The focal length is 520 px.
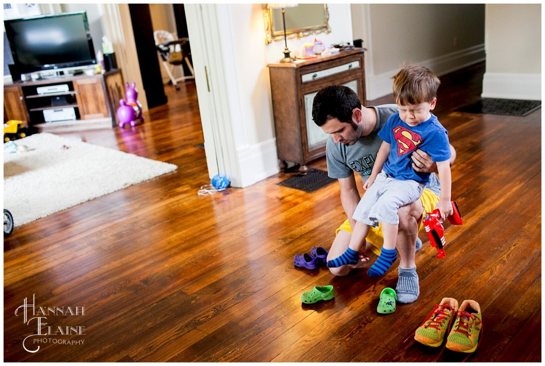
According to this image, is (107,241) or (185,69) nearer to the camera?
(107,241)

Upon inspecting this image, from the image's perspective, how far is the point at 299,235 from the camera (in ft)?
9.60

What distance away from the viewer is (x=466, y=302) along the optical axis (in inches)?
77.7

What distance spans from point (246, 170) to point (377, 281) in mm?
1717

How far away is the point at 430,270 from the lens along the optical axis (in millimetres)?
2381

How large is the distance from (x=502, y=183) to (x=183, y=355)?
2320mm

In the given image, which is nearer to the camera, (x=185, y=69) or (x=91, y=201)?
(x=91, y=201)

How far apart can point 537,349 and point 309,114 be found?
96.0 inches

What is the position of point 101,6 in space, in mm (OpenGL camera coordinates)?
(-2180, 2251, -6684)

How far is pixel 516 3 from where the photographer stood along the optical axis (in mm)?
5223

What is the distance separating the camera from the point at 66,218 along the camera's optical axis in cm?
359

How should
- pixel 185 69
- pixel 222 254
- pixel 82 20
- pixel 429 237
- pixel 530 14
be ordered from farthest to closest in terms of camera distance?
1. pixel 185 69
2. pixel 82 20
3. pixel 530 14
4. pixel 222 254
5. pixel 429 237

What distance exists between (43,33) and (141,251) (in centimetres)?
461

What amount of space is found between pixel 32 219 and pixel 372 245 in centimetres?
243

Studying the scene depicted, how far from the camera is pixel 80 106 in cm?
650

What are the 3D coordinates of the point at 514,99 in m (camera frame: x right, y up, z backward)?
(2.52, 0.87, -5.44)

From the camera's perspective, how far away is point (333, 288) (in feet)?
7.61

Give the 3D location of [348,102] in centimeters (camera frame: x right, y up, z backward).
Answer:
(30, 32, -209)

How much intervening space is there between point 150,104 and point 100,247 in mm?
4605

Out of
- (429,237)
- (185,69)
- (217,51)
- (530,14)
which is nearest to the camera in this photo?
(429,237)

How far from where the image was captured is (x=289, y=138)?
12.9 feet

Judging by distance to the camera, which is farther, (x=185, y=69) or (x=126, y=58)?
(x=185, y=69)

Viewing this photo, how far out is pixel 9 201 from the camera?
3982 mm
